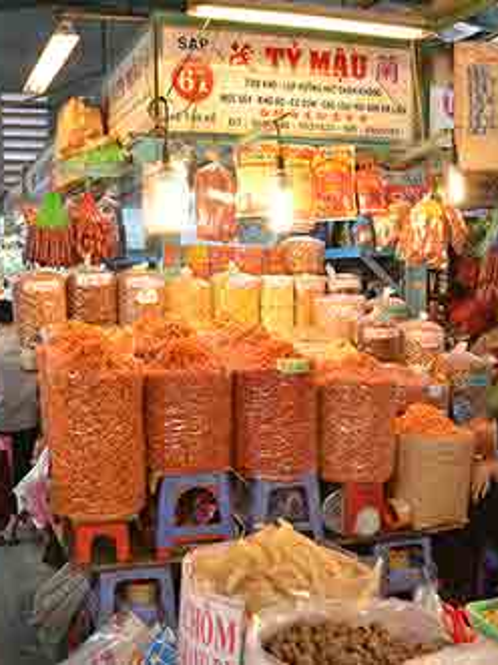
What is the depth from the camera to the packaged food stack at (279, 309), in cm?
404.3
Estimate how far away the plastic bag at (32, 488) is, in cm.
305.7
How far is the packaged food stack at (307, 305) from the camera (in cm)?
410.9
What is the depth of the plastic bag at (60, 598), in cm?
344.5
